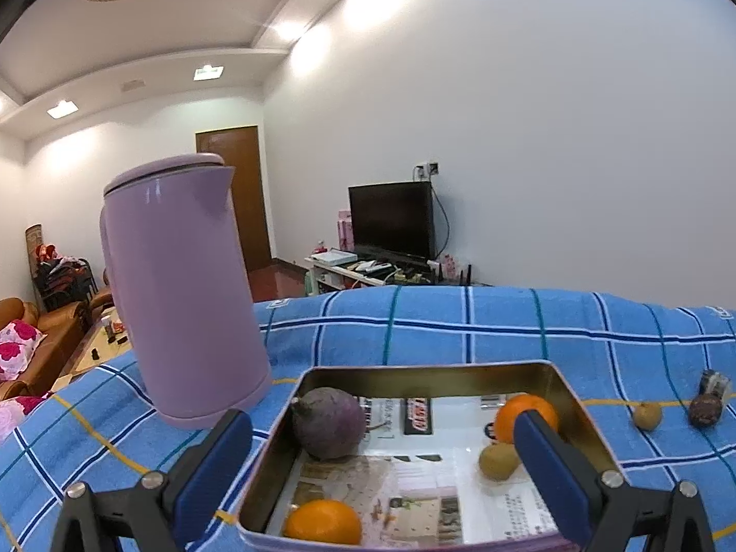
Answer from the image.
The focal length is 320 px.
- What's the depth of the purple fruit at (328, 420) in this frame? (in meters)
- Estimated at 0.191 m.
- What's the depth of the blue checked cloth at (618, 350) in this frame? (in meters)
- Estimated at 0.259 m.
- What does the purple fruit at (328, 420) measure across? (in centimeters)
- I'd say 4.8 cm.
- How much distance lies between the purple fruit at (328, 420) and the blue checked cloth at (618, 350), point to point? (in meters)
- Approximately 0.287 m.
